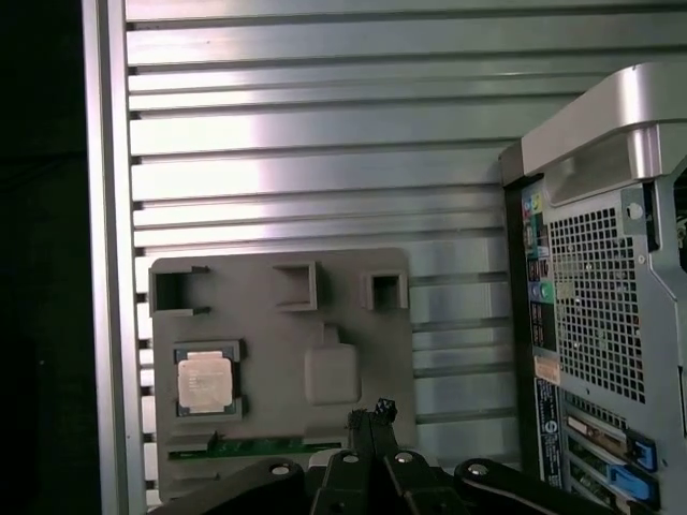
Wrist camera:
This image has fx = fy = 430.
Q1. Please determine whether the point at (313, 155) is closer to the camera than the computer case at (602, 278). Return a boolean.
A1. false

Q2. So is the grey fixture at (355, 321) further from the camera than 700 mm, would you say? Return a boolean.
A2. false

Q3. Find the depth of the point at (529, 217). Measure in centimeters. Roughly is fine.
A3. approx. 35 cm

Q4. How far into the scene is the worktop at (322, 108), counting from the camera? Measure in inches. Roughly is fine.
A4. approx. 15 in

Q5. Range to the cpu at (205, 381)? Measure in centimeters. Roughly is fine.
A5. approx. 34 cm

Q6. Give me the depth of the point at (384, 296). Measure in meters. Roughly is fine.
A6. approx. 0.35 m

